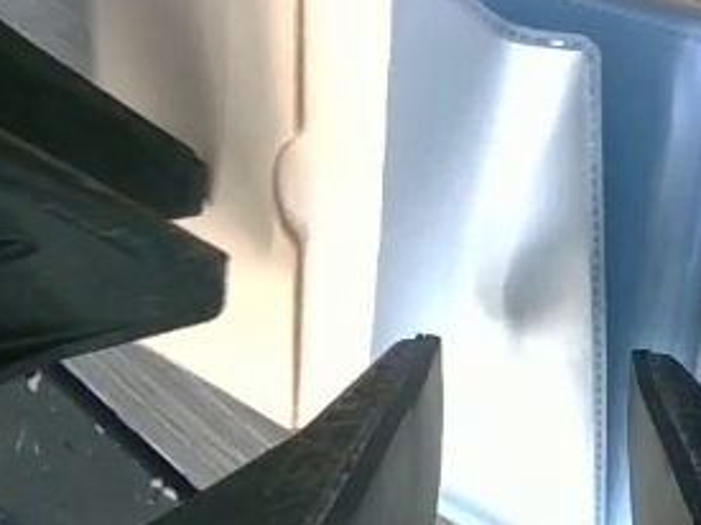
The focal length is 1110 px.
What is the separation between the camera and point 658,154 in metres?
0.139

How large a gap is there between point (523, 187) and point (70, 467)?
199 millimetres

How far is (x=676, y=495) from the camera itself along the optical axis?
0.090m

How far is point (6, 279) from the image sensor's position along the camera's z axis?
18.1cm

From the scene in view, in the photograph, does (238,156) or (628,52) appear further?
(238,156)

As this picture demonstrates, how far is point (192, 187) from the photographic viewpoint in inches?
8.47

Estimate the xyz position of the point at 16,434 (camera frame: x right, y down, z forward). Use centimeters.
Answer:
(-9.2, 4.8, 33.1)

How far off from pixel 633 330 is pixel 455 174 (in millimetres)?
36

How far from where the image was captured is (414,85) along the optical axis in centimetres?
17.0

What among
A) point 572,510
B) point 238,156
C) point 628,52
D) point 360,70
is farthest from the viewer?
point 238,156

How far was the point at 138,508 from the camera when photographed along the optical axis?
29.5 cm

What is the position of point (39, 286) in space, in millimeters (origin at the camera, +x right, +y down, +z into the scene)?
(-47, 4, 183)

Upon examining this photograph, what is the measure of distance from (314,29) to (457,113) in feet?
0.143

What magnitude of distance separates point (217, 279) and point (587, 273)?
0.231ft

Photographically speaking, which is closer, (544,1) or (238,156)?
(544,1)

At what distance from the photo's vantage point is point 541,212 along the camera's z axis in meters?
0.153

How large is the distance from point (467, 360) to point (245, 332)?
0.228 feet

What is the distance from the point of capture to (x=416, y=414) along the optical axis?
0.408 feet

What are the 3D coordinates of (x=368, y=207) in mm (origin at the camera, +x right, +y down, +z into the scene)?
(4, -10, 196)

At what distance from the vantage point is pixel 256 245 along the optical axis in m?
0.222

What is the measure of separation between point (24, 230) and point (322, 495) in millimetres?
97

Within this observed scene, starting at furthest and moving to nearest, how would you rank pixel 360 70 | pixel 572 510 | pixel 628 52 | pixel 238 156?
1. pixel 238 156
2. pixel 360 70
3. pixel 572 510
4. pixel 628 52
